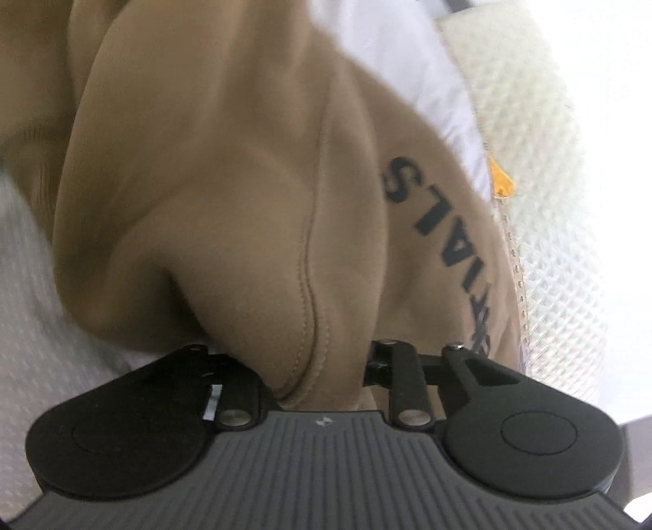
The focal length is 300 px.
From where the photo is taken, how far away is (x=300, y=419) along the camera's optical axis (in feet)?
0.204

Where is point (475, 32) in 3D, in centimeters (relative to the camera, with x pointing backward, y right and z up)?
(-60.7, 41.2, 64.5)

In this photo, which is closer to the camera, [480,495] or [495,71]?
[480,495]

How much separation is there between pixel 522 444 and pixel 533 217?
84.2 centimetres

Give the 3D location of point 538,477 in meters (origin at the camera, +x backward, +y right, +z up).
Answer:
(-0.037, 0.039, -0.040)

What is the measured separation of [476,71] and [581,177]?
40.4 centimetres

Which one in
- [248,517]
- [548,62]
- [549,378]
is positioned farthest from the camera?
[549,378]

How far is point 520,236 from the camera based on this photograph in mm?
728

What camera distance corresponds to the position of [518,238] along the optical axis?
732mm

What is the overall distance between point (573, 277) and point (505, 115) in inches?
19.48

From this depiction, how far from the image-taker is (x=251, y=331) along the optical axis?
3.24 inches

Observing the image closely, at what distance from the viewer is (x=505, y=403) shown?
61mm

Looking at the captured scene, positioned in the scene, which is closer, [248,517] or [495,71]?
[248,517]

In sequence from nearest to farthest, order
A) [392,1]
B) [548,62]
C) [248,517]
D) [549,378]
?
[248,517], [392,1], [548,62], [549,378]

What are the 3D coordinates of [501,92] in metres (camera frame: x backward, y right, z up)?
(-0.635, 0.466, 0.457)

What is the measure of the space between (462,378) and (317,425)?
0.043 m

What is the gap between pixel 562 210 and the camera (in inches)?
25.50

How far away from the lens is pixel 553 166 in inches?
24.70

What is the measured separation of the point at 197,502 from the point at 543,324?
101.3 cm

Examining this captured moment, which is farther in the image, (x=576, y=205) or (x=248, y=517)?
(x=576, y=205)

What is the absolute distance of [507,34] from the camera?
1.854 ft

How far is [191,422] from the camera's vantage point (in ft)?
0.187

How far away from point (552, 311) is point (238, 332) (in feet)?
3.188
